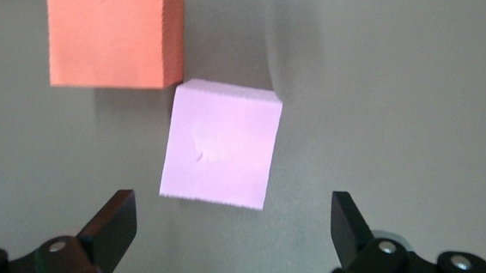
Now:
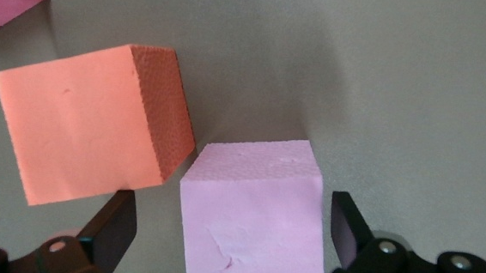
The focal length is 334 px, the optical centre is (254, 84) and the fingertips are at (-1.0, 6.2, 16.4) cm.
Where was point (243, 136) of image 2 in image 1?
[223, 78]
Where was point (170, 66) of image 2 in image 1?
[179, 8]
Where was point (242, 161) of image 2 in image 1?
[222, 89]
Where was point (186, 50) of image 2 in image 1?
out of view
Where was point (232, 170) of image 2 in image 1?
[216, 89]
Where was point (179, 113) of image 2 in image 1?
[178, 46]
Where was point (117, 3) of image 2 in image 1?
out of view
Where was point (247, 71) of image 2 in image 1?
[238, 27]
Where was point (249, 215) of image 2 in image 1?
[222, 123]
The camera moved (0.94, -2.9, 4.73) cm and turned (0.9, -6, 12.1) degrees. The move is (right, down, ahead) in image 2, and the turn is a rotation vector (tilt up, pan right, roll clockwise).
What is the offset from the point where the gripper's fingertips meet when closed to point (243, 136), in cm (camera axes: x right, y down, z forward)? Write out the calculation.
Same point in image 1: (223, 78)
Lens distortion: small
Without the rotation = (223, 78) rotated by (-0.9, 6, -12.1) degrees = (258, 86)
Parallax in y = 86 - 136 = -50 px
Pixels from centre = 86 - 84 = 2 px
Depth = (focal length · move down - pixels from centre · move ahead) / parallax = (334 · (-2.9) - 2 · 4.73) / (-50) = (-968.6 - 9.46) / (-50) = -978.06 / (-50) = 19.6 cm
Right of the camera = (x - centre x) · depth / focal length = (243 - 254) · 19.6 / 334 = -0.6 cm
Down from the camera = (y - centre y) · depth / focal length = (136 - 84) · 19.6 / 334 = 3.1 cm
From the fingertips = (right, down, depth) - fingertips = (-0.6, 3.1, 19.6) - (-1.0, 6.2, 16.4) = (0.4, -3.1, 3.2) cm
Between the fingers? no
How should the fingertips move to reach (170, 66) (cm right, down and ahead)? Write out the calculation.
Same point in image 1: (179, 8)
Lens distortion: small
Without the rotation = (179, 8) rotated by (-0.9, 6, -12.1) degrees = (202, 28)
Parallax in y = 28 - 66 = -38 px
Pixels from centre = 28 - 84 = -56 px
Depth = (focal length · move down - pixels from centre · move ahead) / parallax = (334 · (-2.9) - (-56) · 4.73) / (-38) = (-968.6 - (-264.88)) / (-38) = -703.72 / (-38) = 18.5 cm
Right of the camera = (x - centre x) · depth / focal length = (170 - 254) · 18.5 / 334 = -4.7 cm
Down from the camera = (y - centre y) · depth / focal length = (66 - 84) · 18.5 / 334 = -1.0 cm
From the fingertips = (right, down, depth) - fingertips = (-4.7, -1.0, 18.5) - (-1.0, 6.2, 16.4) = (-3.7, -7.2, 2.1) cm
Between the fingers? no
